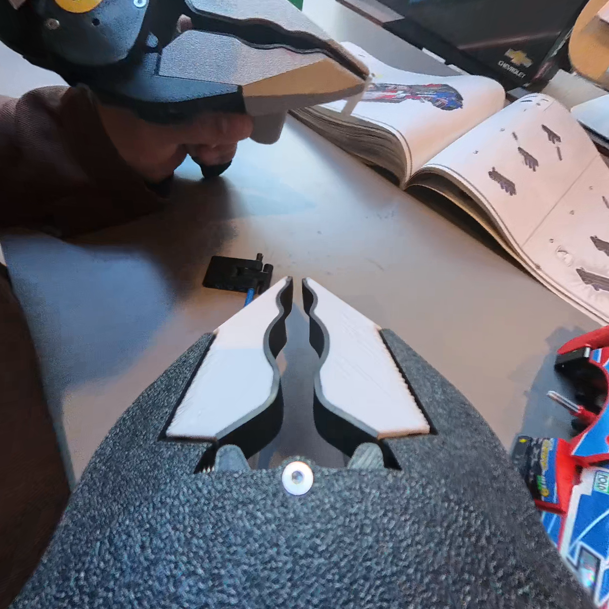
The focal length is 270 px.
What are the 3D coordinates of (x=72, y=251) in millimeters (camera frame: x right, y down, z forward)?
(-173, -39, 196)

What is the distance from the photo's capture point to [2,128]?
6.60 inches

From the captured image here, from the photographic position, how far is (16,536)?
114 millimetres

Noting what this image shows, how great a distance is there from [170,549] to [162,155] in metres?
0.220

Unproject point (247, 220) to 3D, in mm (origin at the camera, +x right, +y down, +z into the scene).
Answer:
(-49, -71, 227)

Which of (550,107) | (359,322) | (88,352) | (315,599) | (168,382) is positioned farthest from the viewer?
(550,107)

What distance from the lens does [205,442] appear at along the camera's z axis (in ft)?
0.199

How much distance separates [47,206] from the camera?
191mm

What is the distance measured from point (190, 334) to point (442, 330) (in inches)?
6.89

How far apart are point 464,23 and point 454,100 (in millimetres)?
283

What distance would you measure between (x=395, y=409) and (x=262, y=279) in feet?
0.468

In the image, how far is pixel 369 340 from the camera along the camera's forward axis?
0.092 metres

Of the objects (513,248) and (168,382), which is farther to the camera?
(513,248)

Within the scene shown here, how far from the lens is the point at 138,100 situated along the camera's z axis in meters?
0.128

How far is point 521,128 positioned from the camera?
0.851 ft

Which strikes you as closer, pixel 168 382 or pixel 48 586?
pixel 48 586

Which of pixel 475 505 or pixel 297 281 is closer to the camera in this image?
pixel 475 505

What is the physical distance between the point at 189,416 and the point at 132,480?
0.016 meters

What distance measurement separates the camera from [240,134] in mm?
167

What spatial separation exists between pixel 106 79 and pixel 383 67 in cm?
38.8

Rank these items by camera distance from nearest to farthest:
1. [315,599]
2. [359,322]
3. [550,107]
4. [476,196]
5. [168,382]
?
[315,599]
[168,382]
[359,322]
[476,196]
[550,107]

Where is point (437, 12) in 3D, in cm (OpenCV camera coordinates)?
(21.7, -47.6, 44.7)

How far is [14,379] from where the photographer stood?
5.68 inches
